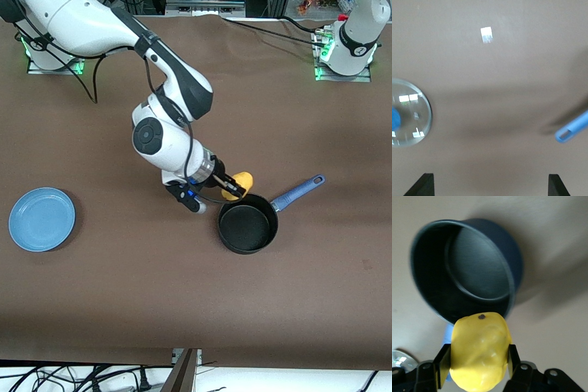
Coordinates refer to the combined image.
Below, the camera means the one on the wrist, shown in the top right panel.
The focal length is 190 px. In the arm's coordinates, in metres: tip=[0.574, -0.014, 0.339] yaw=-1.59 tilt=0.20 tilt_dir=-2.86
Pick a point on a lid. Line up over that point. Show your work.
Lid: pixel (395, 112)
Spot straight below the gripper: (491, 92)
Offset right in the picture: about -0.216 m
Offset up in the picture: about -0.025 m
Picture right, in the arm's axes = (cos(yaw), sin(yaw)) = (cos(-1.59), sin(-1.59)) = (-0.019, -1.000)
Picture up, in the arm's axes = (-sin(yaw), cos(yaw)) = (1.000, -0.019)
Move = offset right * picture right + offset up * picture up = -0.216 * (-0.019, -1.000) + (-0.025) * (1.000, -0.019) = (-0.021, 0.216) m
Goal = tip + move = (0.574, -0.014) + (-0.021, 0.216) = (0.553, 0.202) m
Length of the move = sqrt((-0.021)^2 + 0.216^2) = 0.217 m
Lined up before moving (within 0.02 m)? 0.217 >= 0.02, so no
